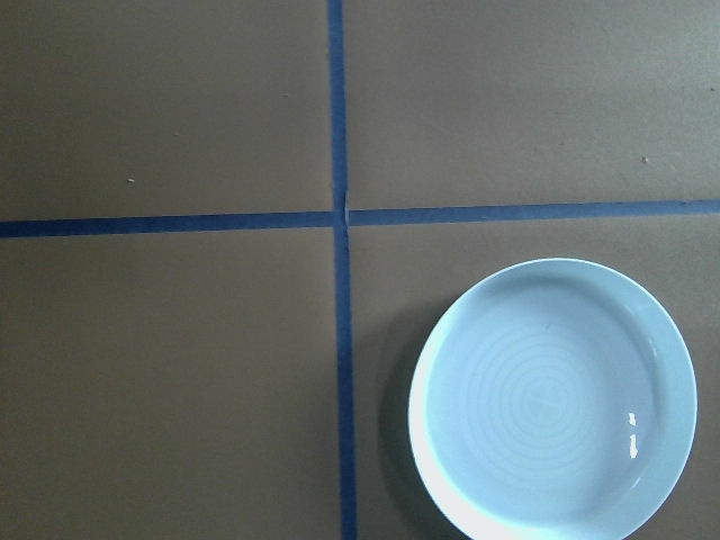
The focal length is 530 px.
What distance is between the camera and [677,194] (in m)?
0.357

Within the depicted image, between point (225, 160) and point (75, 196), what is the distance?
93 millimetres

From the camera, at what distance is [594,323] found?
1.113 feet

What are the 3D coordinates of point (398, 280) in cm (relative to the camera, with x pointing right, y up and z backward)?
(2.5, -0.1, -34.0)

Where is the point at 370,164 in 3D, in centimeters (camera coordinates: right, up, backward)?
(0.7, 7.3, -34.0)

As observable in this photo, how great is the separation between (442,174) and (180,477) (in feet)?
0.824

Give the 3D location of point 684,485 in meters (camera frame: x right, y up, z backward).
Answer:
(0.215, -0.137, -0.349)

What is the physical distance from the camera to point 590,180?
1.156 feet

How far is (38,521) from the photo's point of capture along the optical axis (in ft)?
1.040

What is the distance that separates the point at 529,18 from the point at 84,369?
362 millimetres

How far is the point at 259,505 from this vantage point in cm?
32.9

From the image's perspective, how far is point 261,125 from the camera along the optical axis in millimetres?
334

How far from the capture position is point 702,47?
0.362 meters

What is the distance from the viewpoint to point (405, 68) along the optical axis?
1.127ft

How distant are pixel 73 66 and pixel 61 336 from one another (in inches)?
6.51

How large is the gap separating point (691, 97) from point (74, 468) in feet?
1.528

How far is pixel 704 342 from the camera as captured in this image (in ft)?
1.164

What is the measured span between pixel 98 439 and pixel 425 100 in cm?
29.4
